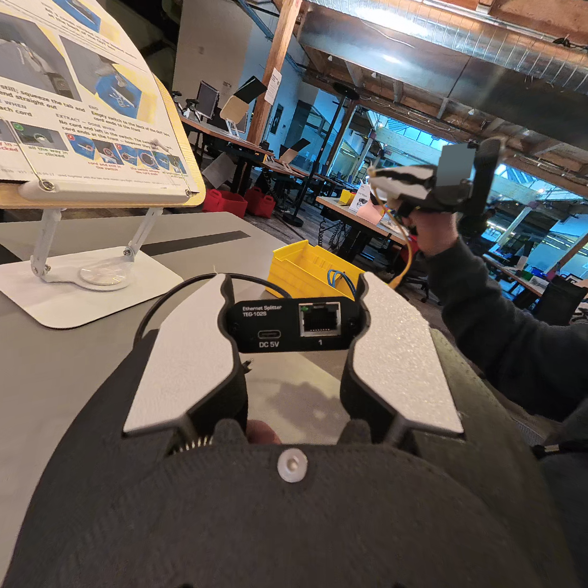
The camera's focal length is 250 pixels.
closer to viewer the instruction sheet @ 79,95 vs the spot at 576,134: instruction sheet @ 79,95
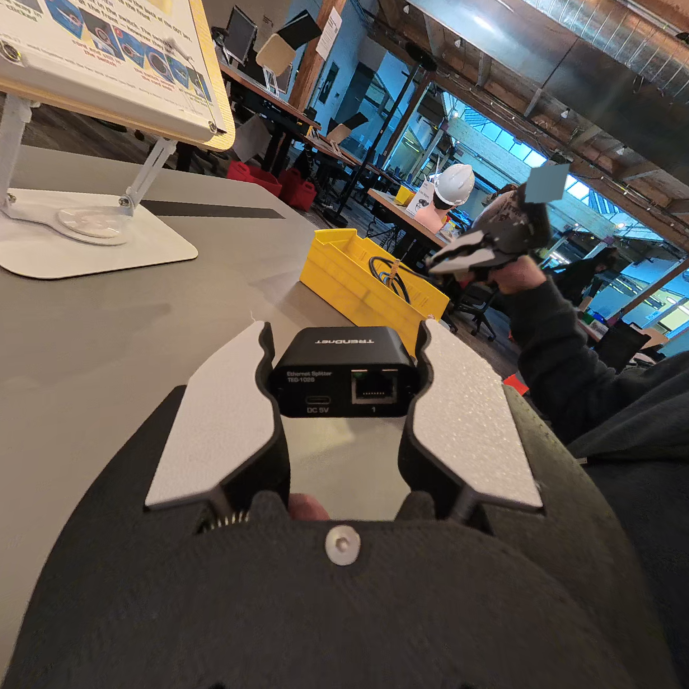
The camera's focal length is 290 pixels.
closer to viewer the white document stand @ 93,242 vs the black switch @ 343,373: black switch
